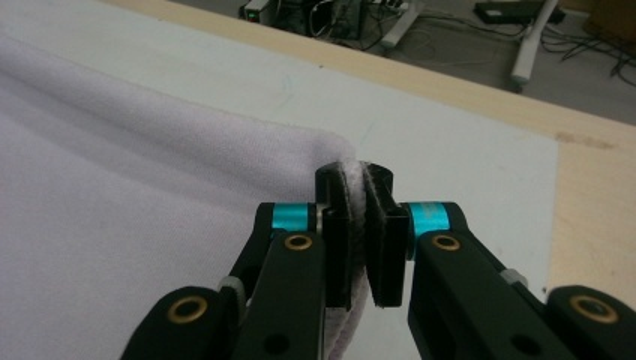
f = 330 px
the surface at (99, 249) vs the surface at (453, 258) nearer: the surface at (453, 258)
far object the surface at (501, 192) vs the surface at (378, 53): the surface at (378, 53)
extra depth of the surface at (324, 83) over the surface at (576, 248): 0.080 meters
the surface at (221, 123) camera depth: 0.168 meters
